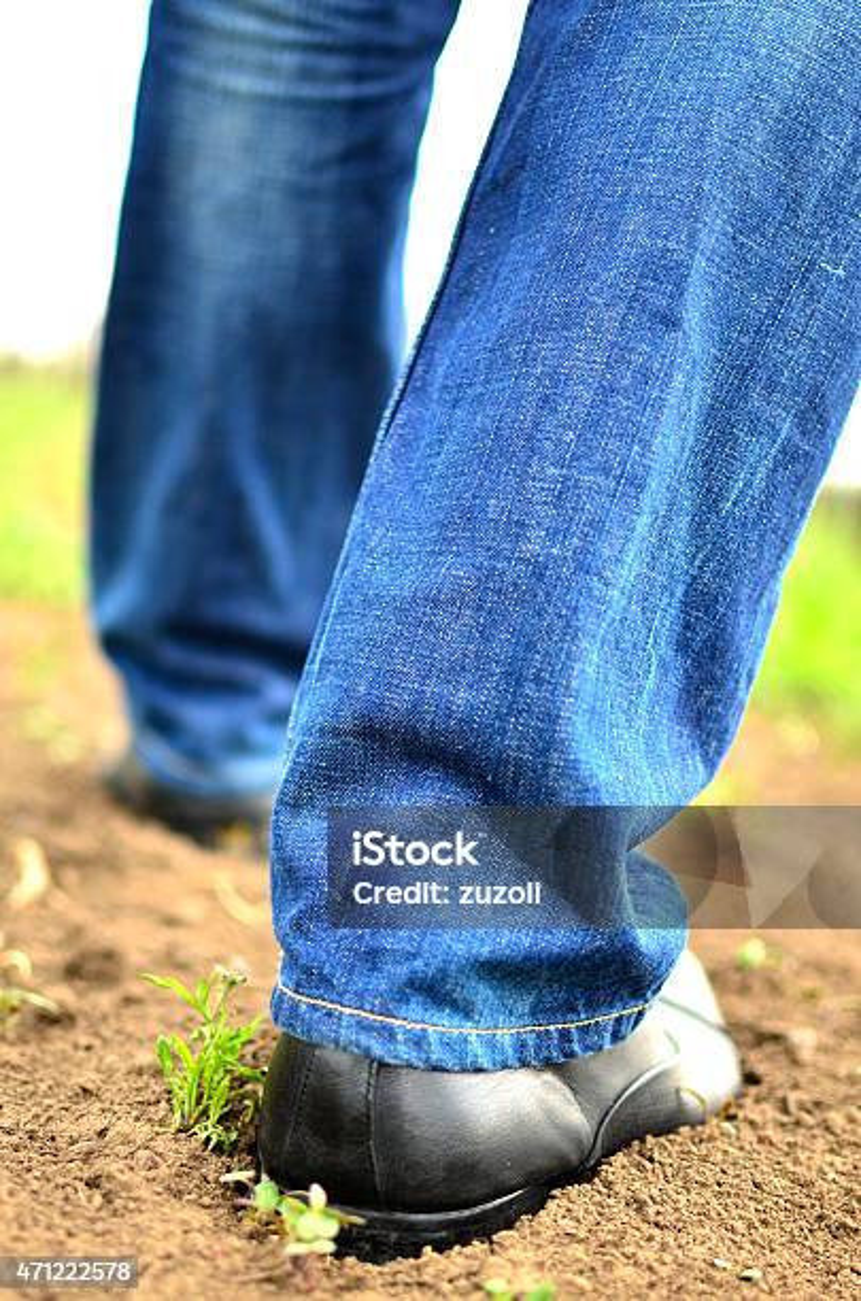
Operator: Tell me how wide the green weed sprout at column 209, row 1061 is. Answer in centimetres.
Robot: 4.2 cm
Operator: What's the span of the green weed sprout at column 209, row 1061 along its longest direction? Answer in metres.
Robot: 0.075 m
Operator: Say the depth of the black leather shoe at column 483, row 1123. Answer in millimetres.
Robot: 860 mm
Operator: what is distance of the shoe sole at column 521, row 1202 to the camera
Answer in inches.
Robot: 34.8 in
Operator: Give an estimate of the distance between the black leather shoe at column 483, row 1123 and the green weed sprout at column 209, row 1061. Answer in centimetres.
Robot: 13.2 cm
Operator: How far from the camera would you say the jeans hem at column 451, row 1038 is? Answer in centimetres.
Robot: 85.3 cm
